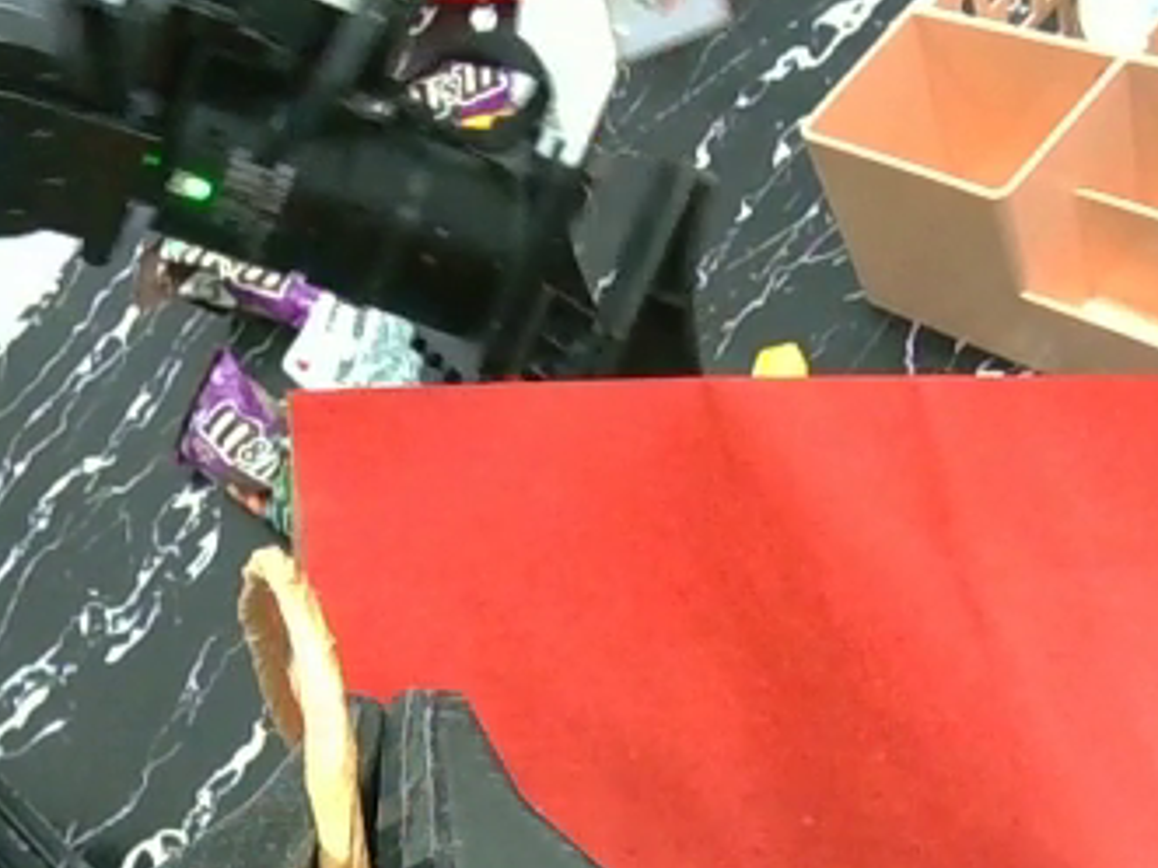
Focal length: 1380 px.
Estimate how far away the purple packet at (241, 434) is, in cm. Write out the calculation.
Real span ≈ 5.0 cm
Opposite edges: (219, 484), (263, 389)
Span in pixels = √((263 - 219)² + (484 - 389)²) = 105 px
Distance from the camera = focal length · real span / span in pixels = 1380 · 5.0 / 105 = 65.7 cm
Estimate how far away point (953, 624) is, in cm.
24.1
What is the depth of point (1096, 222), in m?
0.43
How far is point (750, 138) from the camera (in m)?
0.61
